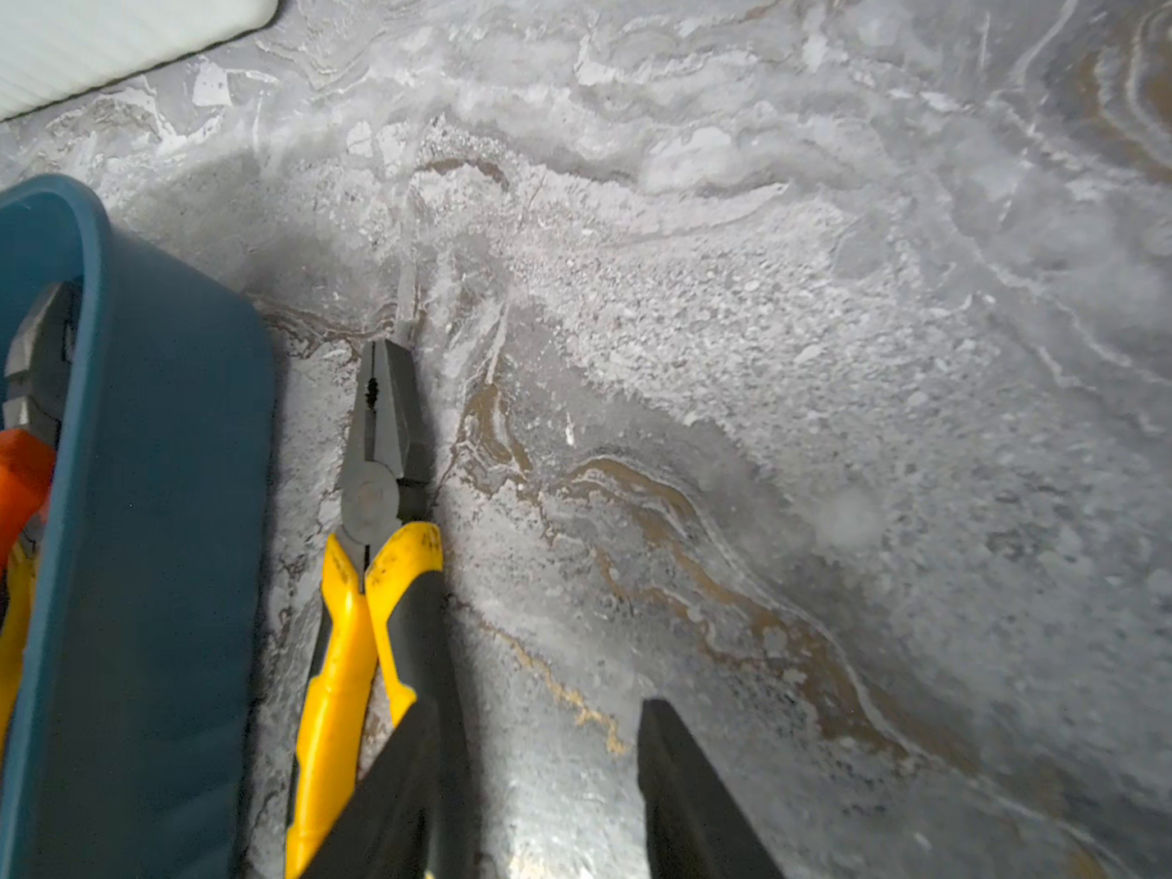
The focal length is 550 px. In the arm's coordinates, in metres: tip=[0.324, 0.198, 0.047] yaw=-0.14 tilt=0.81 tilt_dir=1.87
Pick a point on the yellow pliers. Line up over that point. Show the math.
Yellow pliers: pixel (384, 624)
Where the gripper would land: (613, 694)
Error right in the image: about -0.054 m
Error up in the image: about 0.014 m
Image right, in the arm's axes = (cos(yaw), sin(yaw)) = (cos(-0.14), sin(-0.14)) = (0.990, -0.140)
Image up, in the arm's axes = (-sin(yaw), cos(yaw)) = (0.140, 0.990)
Move = error right * image right + error up * image up = -0.054 * (0.990, -0.140) + 0.014 * (0.140, 0.990) = (-0.051, 0.021) m
Target = tip + move = (0.324, 0.198) + (-0.051, 0.021) = (0.273, 0.219) m
Length of the move = sqrt((-0.051)^2 + 0.021^2) = 0.055 m
Lined up already (within 0.02 m)? 0.055 >= 0.02, so no
